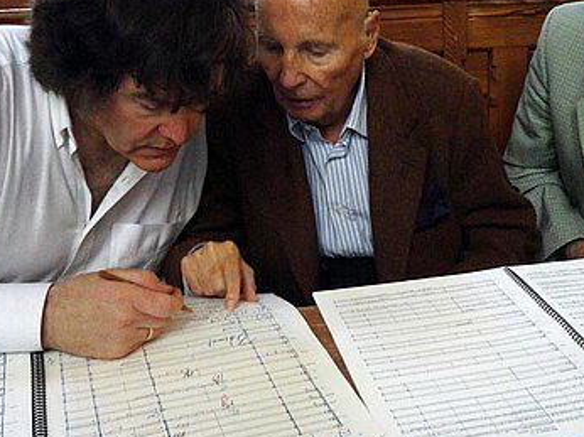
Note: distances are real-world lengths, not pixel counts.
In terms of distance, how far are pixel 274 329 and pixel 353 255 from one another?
610mm

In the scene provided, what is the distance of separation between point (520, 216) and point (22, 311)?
106 cm

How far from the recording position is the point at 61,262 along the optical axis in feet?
5.06

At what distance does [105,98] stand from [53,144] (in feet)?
0.72

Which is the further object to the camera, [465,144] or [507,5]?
[507,5]

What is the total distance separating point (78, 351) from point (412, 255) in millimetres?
824

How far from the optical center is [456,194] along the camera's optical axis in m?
1.76

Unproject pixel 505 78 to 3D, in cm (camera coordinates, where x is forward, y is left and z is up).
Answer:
(239, -64, 42)

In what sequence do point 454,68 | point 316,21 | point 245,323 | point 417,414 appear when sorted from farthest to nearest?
point 454,68 > point 316,21 > point 245,323 > point 417,414

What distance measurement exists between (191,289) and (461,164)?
0.70 m

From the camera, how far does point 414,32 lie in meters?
2.36

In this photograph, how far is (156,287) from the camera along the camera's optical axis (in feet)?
3.93

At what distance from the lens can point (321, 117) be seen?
163 centimetres

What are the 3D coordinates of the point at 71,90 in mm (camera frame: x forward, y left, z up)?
(1290, 344, 201)

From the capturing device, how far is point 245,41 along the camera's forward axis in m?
1.28

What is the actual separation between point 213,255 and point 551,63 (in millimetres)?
1015

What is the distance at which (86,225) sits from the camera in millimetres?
1514

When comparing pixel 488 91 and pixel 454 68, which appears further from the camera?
pixel 488 91

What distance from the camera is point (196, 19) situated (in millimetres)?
1188

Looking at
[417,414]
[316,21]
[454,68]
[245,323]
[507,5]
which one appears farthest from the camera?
[507,5]

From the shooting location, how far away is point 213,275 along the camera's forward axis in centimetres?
133

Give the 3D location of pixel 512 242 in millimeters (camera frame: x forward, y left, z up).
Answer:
(1714, -476, -51)
